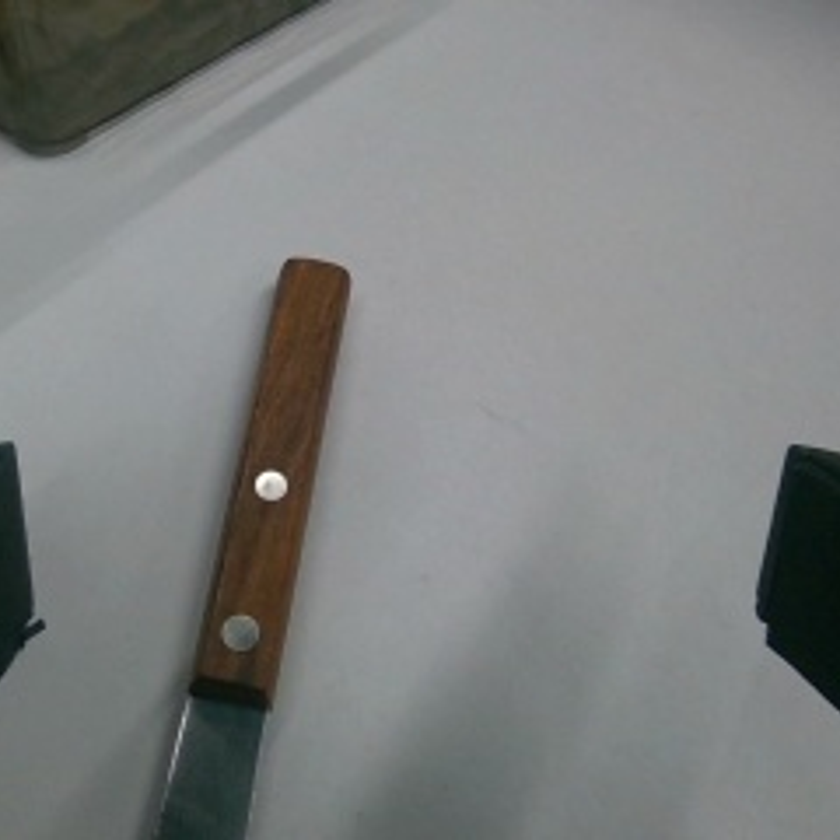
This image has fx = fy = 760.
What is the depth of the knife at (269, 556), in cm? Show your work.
Physical span ≈ 1.4 cm
Opposite edges: (220, 545), (299, 563)
Apparent span = sqrt((299 - 220)^2 + (563 - 545)^2) = 81 px
Distance = focal length * physical span / apparent span = 760 * 1.4 / 81 = 13.1 cm
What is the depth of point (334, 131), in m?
0.220
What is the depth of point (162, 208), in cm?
19.3
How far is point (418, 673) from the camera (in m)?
0.130
